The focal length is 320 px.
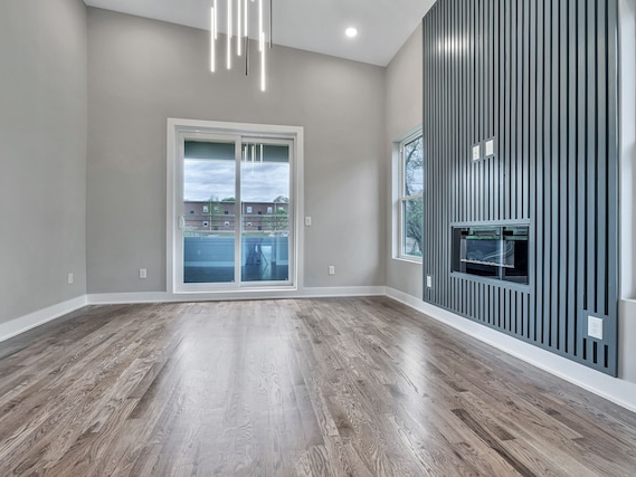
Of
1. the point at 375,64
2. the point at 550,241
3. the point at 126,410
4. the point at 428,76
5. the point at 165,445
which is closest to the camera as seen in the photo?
the point at 165,445

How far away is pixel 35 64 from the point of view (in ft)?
9.53

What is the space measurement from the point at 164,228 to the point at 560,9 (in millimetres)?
4259

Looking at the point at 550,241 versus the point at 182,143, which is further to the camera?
the point at 182,143

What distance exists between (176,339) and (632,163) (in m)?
3.27

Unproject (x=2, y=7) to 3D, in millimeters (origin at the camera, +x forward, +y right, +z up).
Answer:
(2518, -2593, 1901)

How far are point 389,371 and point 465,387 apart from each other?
0.44 meters

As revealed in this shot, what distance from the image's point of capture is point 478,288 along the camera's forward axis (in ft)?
9.19

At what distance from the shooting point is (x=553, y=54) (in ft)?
6.95

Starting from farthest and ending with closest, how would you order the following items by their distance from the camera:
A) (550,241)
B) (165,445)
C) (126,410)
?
(550,241), (126,410), (165,445)

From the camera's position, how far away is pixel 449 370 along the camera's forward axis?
2.10 m

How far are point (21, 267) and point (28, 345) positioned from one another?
0.77 m

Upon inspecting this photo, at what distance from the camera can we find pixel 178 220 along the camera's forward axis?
418 cm

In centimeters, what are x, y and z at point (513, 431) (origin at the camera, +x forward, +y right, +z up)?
(144, 87, -86)

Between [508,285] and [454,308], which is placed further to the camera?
[454,308]

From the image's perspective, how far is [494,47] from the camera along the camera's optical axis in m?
2.63

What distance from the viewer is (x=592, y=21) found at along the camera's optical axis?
188 cm

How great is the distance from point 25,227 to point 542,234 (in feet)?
13.8

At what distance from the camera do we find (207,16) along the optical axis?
3915 millimetres

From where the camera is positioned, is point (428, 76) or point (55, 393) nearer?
point (55, 393)

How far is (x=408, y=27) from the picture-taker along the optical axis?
3.85 metres

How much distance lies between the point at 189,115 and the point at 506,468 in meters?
4.51

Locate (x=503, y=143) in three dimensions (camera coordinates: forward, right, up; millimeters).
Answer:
(2542, 1454, 749)
